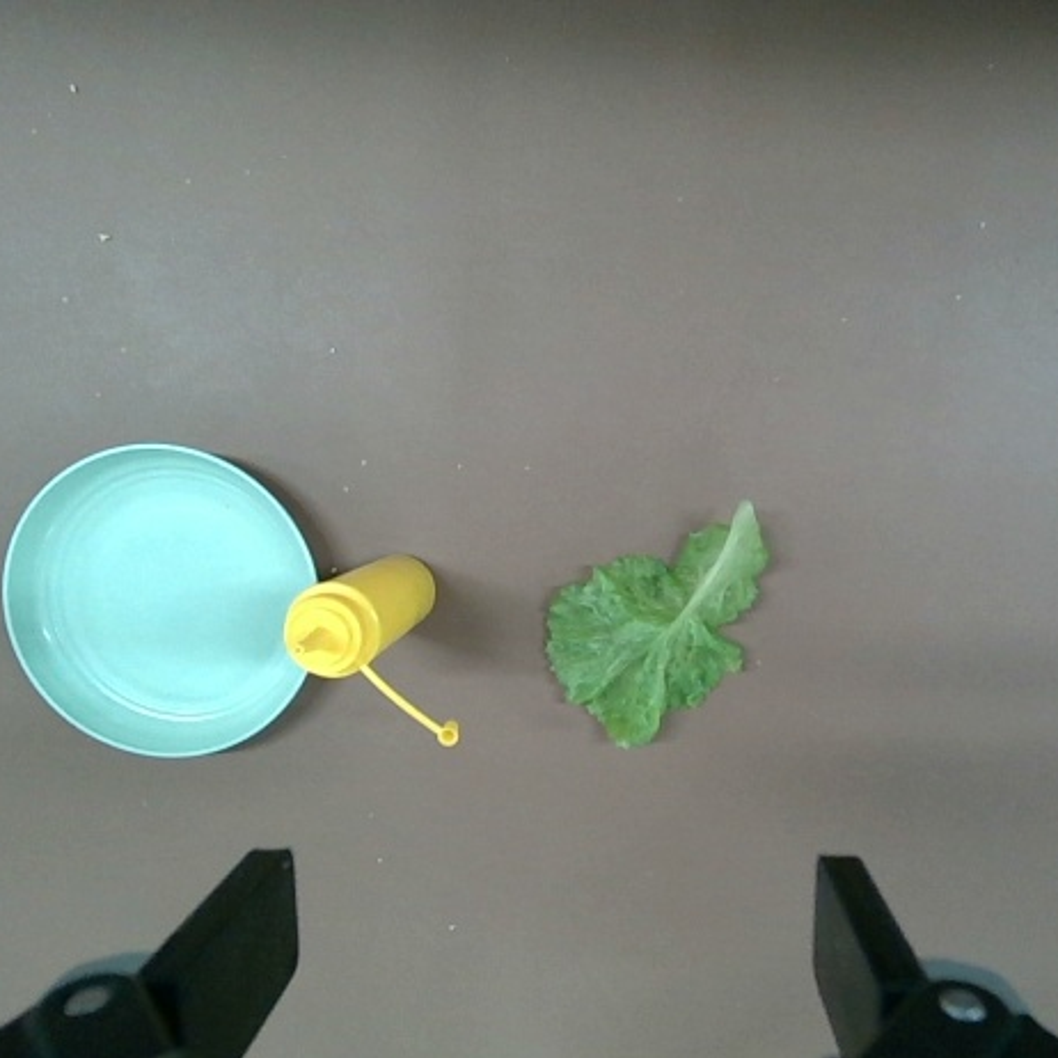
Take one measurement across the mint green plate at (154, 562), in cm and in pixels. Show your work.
Physical size ≈ 19.7 cm
Opposite edges: (139, 752), (174, 447)
Size in the image = √((174 - 139)² + (752 - 447)²) = 307 px
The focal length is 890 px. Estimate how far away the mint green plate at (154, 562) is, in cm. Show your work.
Depth = focal length · physical size / size in the image = 890 · 19.7 / 307 = 57.1 cm
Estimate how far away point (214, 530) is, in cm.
56.3
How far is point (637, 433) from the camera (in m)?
0.561
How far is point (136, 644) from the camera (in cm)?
57.1
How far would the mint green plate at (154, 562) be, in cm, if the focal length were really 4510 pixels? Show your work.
Depth = focal length · physical size / size in the image = 4510 · 19.7 / 307 = 289.4 cm
